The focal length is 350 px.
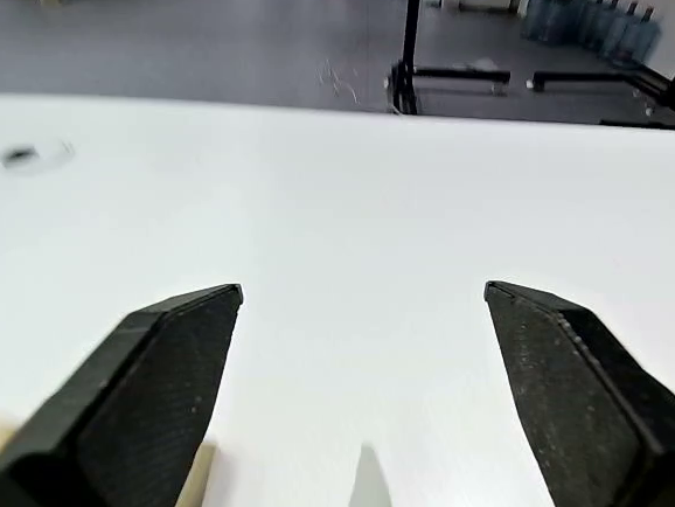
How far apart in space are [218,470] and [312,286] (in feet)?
0.368

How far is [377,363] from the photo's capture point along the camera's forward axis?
19.0 centimetres

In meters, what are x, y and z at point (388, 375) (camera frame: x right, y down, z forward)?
(0.027, 0.065, 0.185)

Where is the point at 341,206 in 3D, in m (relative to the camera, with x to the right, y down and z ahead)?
(0.004, -0.039, 0.294)

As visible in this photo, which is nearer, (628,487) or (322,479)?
(628,487)

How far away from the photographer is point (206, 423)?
78mm

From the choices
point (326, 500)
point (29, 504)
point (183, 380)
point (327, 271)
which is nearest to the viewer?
point (29, 504)

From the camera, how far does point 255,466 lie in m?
0.154

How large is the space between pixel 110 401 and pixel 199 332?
0.026 m

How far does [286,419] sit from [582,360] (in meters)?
0.143

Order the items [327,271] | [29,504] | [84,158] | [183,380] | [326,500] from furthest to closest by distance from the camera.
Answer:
[84,158]
[327,271]
[326,500]
[183,380]
[29,504]

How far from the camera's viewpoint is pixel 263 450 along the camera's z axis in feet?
0.520

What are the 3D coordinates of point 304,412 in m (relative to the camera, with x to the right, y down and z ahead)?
(-0.016, 0.078, 0.171)

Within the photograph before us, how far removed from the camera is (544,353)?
0.069 meters

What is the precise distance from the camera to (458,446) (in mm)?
158

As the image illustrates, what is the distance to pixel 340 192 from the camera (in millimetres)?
308

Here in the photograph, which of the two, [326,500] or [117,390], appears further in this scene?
[326,500]

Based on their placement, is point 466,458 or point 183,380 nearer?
point 183,380

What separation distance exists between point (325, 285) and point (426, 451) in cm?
11.3

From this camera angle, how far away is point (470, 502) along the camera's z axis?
142mm

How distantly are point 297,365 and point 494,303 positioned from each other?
125mm

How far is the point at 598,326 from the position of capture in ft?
0.209
